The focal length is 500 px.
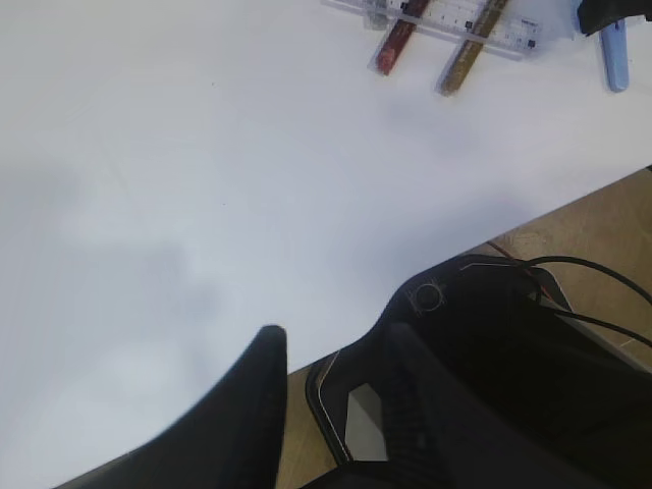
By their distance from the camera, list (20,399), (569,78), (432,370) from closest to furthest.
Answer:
(432,370)
(20,399)
(569,78)

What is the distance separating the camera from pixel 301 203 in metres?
0.368

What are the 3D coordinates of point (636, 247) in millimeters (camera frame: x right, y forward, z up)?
(771, 1263, -48)

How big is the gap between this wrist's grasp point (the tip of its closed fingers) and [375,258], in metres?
0.250

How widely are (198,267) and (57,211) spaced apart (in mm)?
105

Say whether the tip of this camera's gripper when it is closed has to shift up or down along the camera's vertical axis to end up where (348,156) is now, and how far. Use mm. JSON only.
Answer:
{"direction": "up", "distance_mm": 85}

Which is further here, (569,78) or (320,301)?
(569,78)

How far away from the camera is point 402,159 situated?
1.239 feet

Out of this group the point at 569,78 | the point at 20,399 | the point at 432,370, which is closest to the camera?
the point at 432,370

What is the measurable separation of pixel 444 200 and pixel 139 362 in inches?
9.75

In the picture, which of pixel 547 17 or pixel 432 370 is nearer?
pixel 432 370

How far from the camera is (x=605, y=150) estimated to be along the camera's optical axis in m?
0.392

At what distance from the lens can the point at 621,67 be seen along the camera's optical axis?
1.291ft

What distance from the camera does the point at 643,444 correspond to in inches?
14.92

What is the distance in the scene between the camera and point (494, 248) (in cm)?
117.2

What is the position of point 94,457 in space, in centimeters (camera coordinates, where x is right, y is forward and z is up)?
(-15.7, 34.1, -15.5)

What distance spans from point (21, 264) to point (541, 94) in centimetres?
40.0

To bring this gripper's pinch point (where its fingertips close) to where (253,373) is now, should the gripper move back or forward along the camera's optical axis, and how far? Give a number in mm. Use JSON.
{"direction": "back", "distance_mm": 27}

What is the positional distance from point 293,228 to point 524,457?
303 millimetres

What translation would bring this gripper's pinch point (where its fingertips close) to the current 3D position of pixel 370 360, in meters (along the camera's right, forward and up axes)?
(0.093, 0.988, -0.260)

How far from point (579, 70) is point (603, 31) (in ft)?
0.123

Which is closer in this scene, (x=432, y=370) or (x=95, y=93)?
(x=432, y=370)

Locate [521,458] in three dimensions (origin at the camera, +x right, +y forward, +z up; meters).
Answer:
(0.026, 0.068, -0.031)

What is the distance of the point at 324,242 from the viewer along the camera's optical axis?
0.367 m

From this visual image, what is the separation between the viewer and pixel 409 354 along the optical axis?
0.101m

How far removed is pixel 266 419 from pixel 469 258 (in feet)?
3.325

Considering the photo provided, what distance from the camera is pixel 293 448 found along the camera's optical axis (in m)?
1.172
